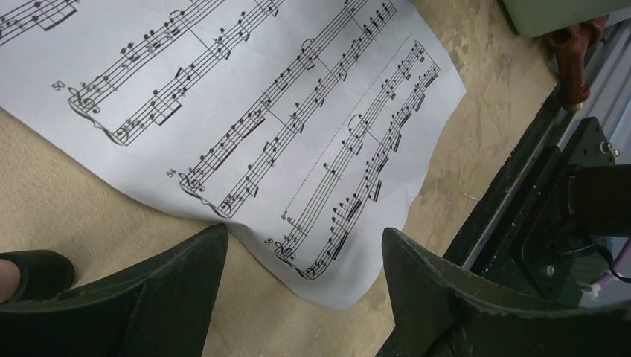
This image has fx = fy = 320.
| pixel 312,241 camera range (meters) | 0.176 |
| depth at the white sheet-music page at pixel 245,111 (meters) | 0.162 |
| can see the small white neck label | N |
